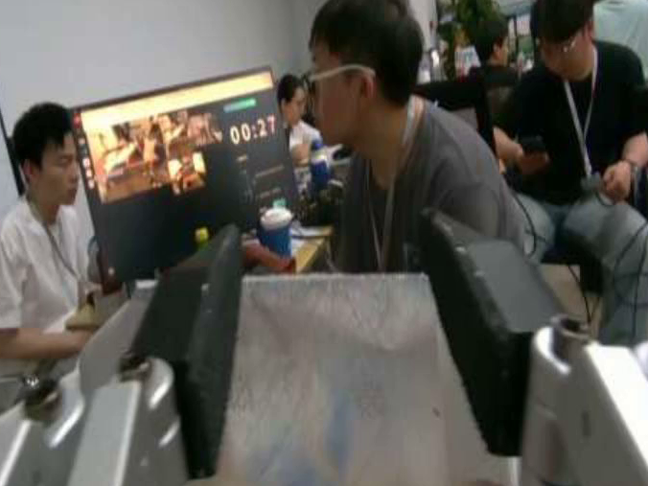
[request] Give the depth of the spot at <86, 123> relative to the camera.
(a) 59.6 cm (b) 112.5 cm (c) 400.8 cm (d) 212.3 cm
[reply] (b) 112.5 cm
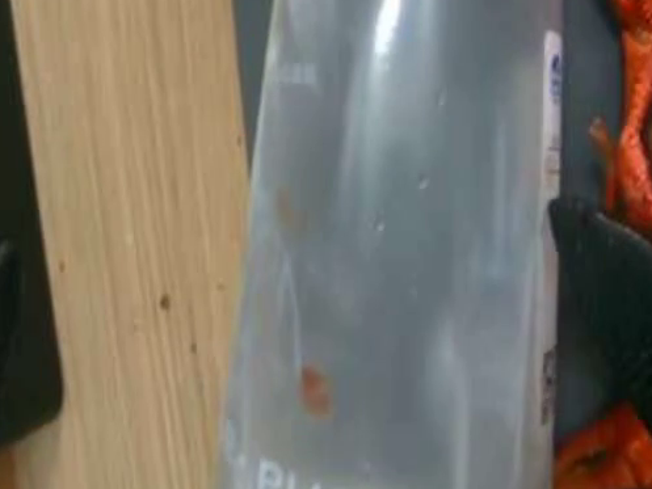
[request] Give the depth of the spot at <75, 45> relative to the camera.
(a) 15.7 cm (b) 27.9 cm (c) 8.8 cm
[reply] (b) 27.9 cm
